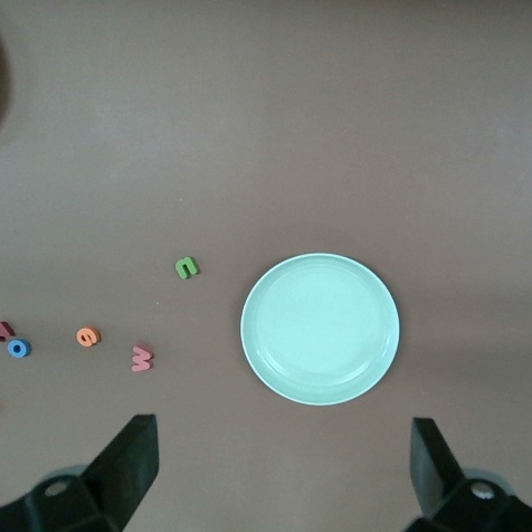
[INFO] the plate near (320, 315) observed depth (inches): 22.0
[INFO] the plate near (320, 315) span across (inches): 7.8
